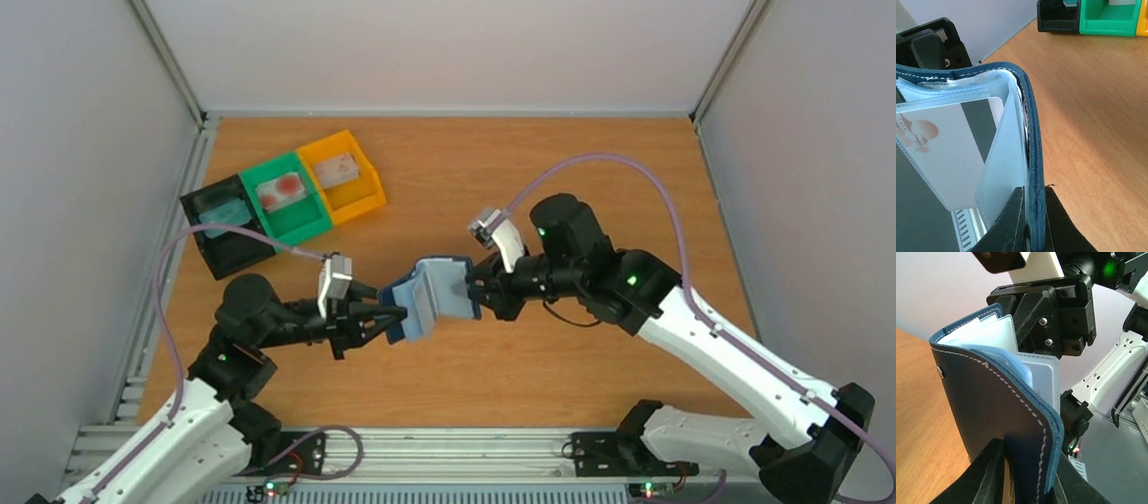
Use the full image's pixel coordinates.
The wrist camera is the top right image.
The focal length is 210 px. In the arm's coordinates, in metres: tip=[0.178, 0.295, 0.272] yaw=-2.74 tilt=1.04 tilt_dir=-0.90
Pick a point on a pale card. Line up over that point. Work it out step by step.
Pale card: at (938, 142)
Where the gripper would land: (1107, 229)
Gap right in the image ≈ -0.059 m
Gap up in the image ≈ 0.035 m
Image right, in the arm's axes = (cos(yaw), sin(yaw)) = (cos(-2.74), sin(-2.74)) = (-0.920, -0.391)
Image up, in the arm's axes = (-sin(yaw), cos(yaw)) = (0.391, -0.920)
Move = gap right × image right + gap up × image up = -0.059 × (-0.920, -0.391) + 0.035 × (0.391, -0.920) = (0.068, -0.009) m
Goal = tip + move = (0.178, 0.295) + (0.068, -0.009) = (0.246, 0.286) m
Length of the move = √(0.068² + (-0.009)²) = 0.069 m
Lined up before moving (within 0.02 m)? 0.069 ≥ 0.02, so no
